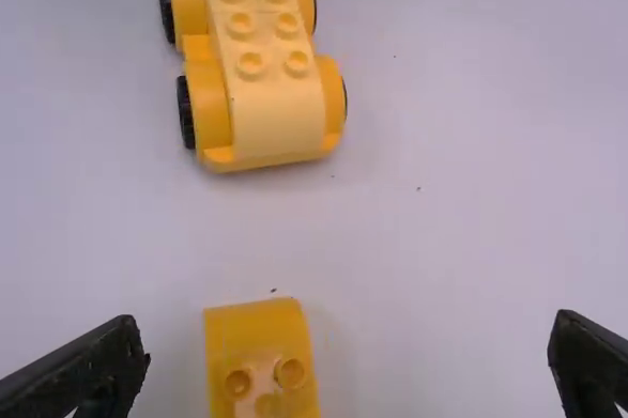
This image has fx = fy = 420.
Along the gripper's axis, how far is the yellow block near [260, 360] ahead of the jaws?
About 1.7 cm.
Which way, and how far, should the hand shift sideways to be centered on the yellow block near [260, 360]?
Something like 2.5 cm left.
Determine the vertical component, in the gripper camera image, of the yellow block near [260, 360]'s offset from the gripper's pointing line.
Target offset 2.7 cm down.
